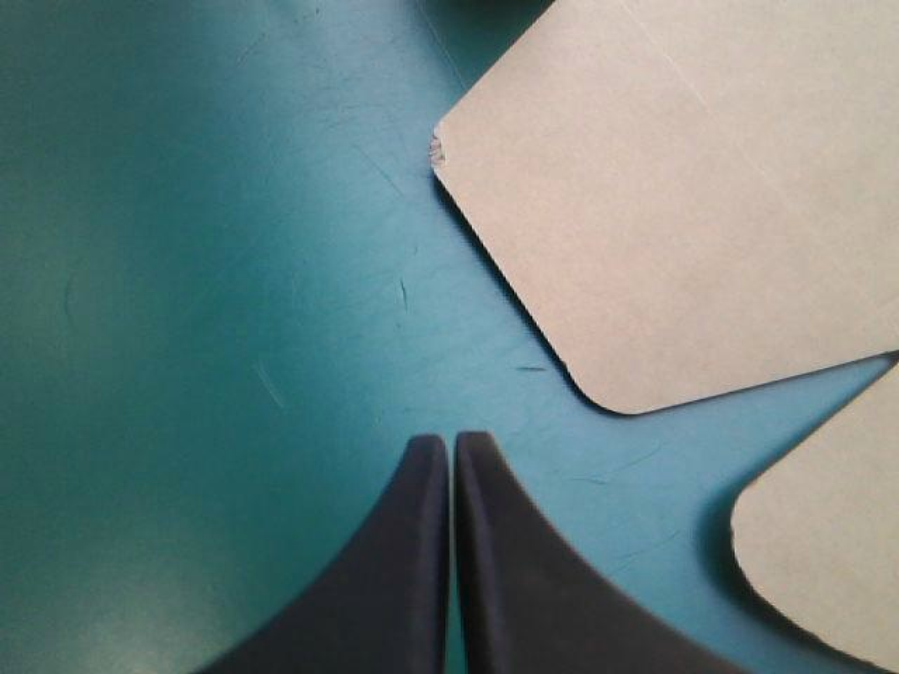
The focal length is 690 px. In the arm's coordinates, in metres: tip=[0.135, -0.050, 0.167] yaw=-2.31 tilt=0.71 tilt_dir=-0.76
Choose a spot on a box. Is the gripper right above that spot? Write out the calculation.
Box: pixel (674, 197)
Where the gripper would land: (447, 512)
Error right in the picture ~ 0.077 m
Error up in the picture ~ 0.096 m
Picture right, in the arm's axes = (cos(yaw), sin(yaw)) = (cos(-2.31), sin(-2.31)) = (-0.674, -0.739)
Picture up, in the arm's axes = (-sin(yaw), cos(yaw)) = (0.739, -0.674)
Move = error right * picture right + error up * picture up = 0.077 * (-0.674, -0.739) + 0.096 * (0.739, -0.674) = (0.019, -0.122) m
Target = tip + move = (0.135, -0.050) + (0.019, -0.122) = (0.154, -0.172) m
Distance to move = sqrt(0.019**2 + (-0.122)**2) = 0.123 m
Lined up (within 0.02 m)? 0.123 >= 0.02, so no
